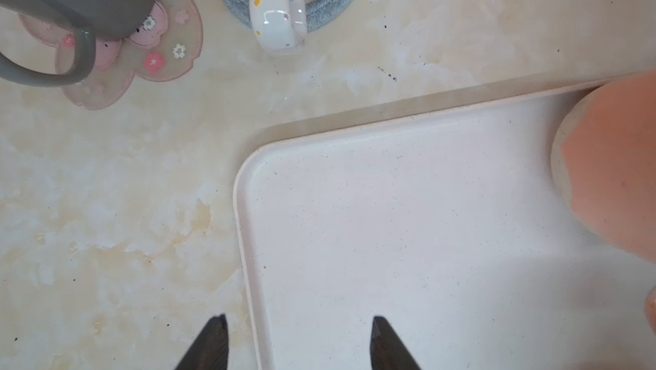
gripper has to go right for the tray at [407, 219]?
yes

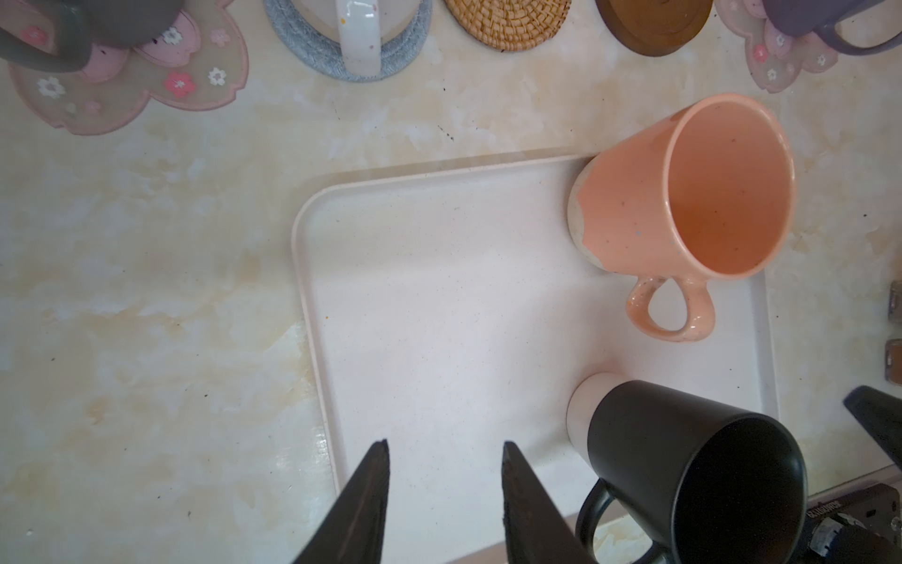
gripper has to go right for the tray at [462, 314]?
yes

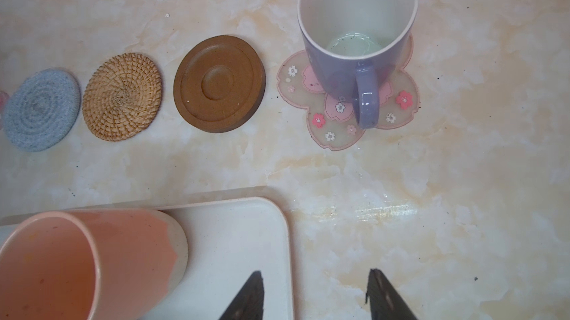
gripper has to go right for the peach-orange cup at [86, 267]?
no

